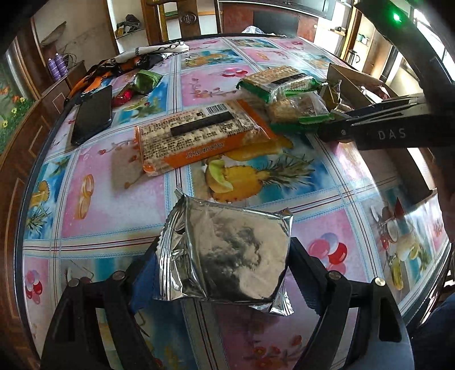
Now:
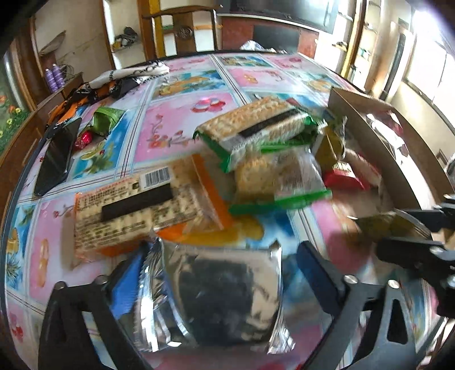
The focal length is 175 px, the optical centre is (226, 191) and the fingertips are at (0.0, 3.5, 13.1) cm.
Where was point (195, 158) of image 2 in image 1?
[239, 101]
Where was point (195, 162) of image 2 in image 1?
[239, 102]
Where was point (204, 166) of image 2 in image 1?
[247, 104]
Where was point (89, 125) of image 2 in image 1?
[131, 83]
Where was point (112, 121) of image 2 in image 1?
[154, 80]
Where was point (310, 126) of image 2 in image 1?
[315, 85]
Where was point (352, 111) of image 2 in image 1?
[346, 81]
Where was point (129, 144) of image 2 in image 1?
[174, 95]
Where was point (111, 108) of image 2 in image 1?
[151, 71]
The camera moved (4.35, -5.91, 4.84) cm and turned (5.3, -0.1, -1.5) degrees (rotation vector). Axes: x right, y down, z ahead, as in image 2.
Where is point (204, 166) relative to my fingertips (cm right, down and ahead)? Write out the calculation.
Match in image 1: (247, 104)
Lens distortion: too large to triangulate
Estimated depth: about 13.6 cm
Right of the camera = (x - centre x) * depth / focal length = (204 - 226) * 13.6 / 175 = -1.7 cm
Down from the camera = (y - centre y) * depth / focal length = (166 - 191) * 13.6 / 175 = -1.9 cm
From the fingertips = (right, down, depth) - fingertips = (-1.7, -1.9, 13.6) - (0.0, 3.5, 13.1) = (-1.7, -5.4, 0.5) cm
Between the fingers? no
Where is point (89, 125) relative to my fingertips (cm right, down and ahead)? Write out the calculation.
Match in image 1: (131, 83)
Lens distortion: too large to triangulate
Estimated depth: about 16.8 cm
Right of the camera: about -18.4 cm
Down from the camera: about -8.9 cm
From the fingertips = (right, down, depth) - fingertips = (-18.4, -8.9, 16.8) - (0.0, 3.5, 13.1) = (-18.4, -12.4, 3.7) cm
Between the fingers? no
